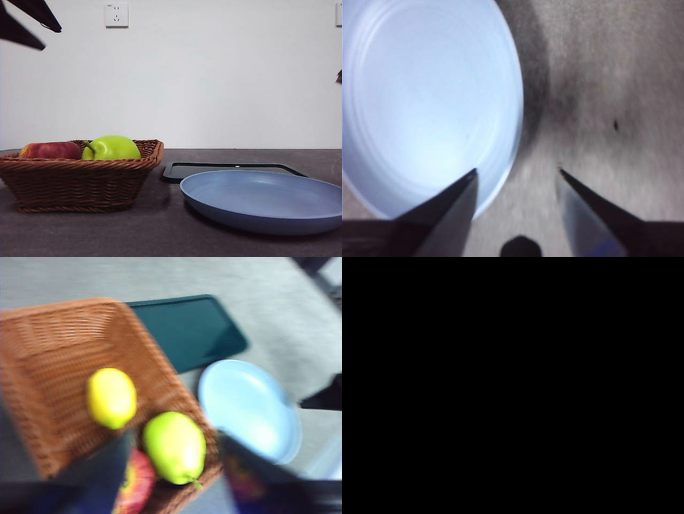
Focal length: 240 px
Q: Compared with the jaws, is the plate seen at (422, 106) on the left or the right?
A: left
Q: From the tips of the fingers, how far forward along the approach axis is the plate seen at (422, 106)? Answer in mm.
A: ~75 millimetres
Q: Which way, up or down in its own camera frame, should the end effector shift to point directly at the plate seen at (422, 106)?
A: up
